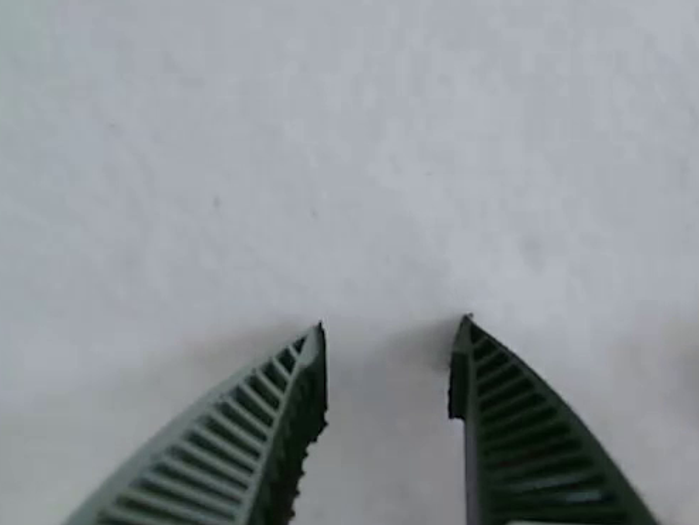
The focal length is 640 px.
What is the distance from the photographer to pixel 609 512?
0.237 ft

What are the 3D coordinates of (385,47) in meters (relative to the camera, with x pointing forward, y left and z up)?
(0.115, -0.007, 0.039)

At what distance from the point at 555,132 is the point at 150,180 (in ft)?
0.252

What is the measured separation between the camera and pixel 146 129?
0.121 m

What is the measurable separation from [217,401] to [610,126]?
0.276ft

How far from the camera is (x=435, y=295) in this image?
0.124m

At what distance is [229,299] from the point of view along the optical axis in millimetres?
127

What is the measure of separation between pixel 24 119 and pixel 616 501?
117 mm

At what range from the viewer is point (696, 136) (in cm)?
11.5

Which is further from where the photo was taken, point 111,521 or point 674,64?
point 674,64

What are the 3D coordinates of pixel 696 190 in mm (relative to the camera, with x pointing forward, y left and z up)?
(117, -65, 13)

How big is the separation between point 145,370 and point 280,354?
3.4 centimetres

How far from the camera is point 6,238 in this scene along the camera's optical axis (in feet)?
0.417

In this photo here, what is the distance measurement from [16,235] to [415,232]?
0.078 m

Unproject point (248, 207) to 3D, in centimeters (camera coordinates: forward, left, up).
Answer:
(12.3, 1.9, 1.1)

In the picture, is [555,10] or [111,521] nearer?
[111,521]

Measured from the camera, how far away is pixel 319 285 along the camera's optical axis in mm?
125

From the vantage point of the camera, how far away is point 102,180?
123 millimetres

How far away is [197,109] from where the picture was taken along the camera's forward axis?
119 millimetres

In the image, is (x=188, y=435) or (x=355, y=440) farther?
(x=355, y=440)

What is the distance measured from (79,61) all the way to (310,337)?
0.219 ft
